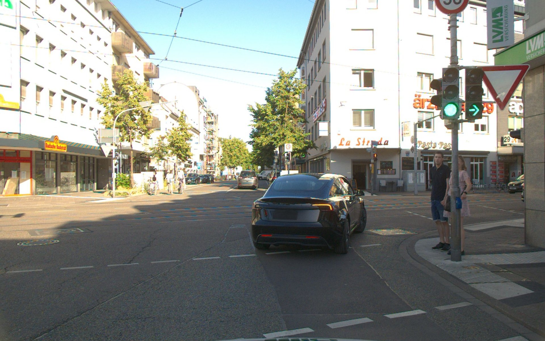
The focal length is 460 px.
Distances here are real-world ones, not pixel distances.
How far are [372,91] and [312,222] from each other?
30.8 meters

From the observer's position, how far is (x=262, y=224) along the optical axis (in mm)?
7938

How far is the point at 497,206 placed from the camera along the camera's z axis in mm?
18573

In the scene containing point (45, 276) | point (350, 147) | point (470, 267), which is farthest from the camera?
point (350, 147)

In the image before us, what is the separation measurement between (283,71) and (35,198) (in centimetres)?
2210

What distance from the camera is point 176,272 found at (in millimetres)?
6903

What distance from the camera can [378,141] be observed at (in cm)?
3535

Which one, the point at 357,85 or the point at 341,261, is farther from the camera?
the point at 357,85

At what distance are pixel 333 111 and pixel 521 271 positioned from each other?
101 ft

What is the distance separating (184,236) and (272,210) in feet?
10.4

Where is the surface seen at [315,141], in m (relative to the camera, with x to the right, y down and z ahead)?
(4.01, -2.65, 48.21)

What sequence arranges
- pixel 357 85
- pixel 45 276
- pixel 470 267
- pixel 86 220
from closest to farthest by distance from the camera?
pixel 45 276, pixel 470 267, pixel 86 220, pixel 357 85

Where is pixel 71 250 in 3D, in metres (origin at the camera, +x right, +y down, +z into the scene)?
(-3.82, 1.46, 8.53)

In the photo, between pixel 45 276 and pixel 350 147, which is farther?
pixel 350 147

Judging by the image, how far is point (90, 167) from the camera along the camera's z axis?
125 ft

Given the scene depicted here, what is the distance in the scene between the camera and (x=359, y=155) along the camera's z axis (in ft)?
121

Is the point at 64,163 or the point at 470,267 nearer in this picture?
the point at 470,267

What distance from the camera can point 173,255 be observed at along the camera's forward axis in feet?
26.7

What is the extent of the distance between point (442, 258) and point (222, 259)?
3775mm

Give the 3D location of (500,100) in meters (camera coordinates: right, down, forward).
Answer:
(3.77, -1.08, 7.74)

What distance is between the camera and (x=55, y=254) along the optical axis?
814 cm

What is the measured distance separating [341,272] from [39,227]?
29.1 feet

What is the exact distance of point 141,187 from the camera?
3586cm
